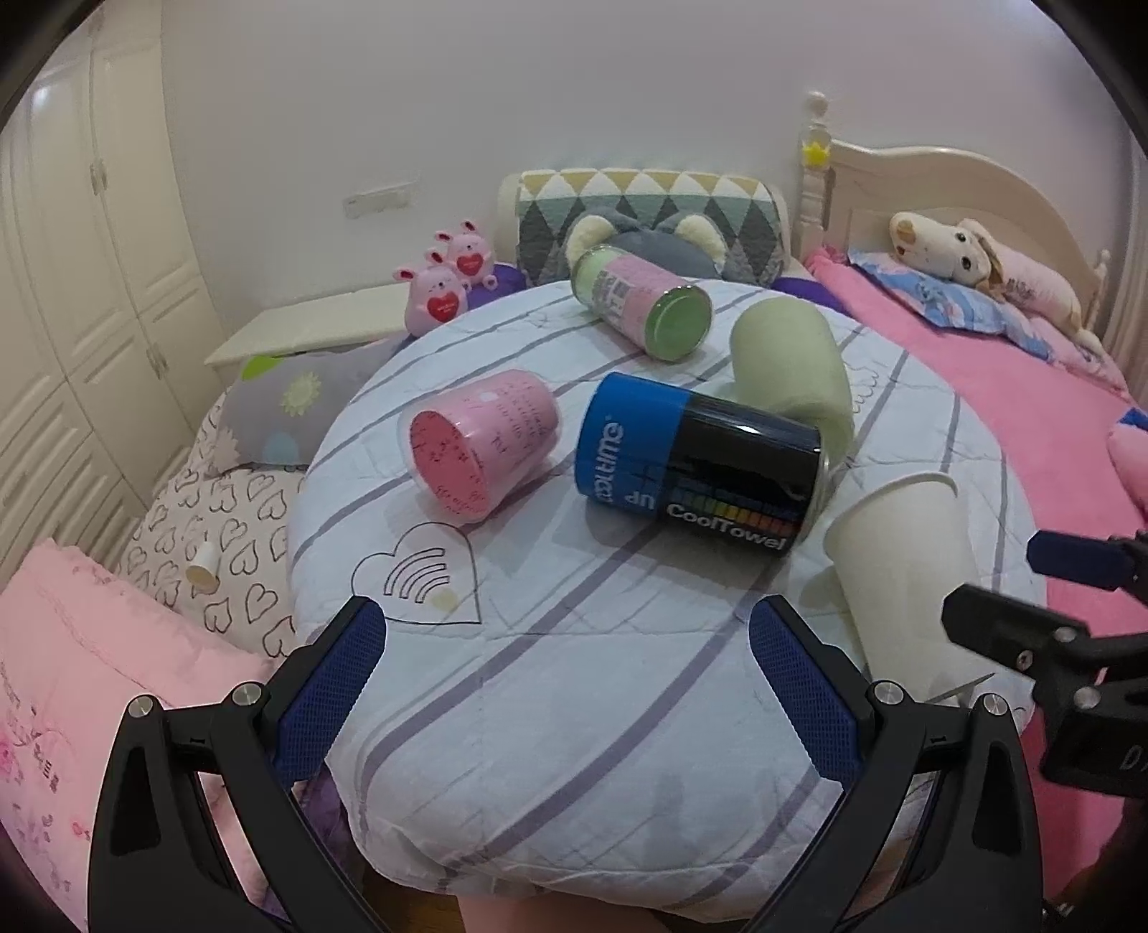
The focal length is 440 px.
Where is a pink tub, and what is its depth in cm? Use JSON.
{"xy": [481, 446], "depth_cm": 18.7}
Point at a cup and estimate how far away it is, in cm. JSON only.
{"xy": [904, 574], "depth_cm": 12.7}
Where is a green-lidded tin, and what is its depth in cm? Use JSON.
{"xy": [646, 302], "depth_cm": 29.9}
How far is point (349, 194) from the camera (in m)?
1.066
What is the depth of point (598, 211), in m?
0.881
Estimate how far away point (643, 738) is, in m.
0.138
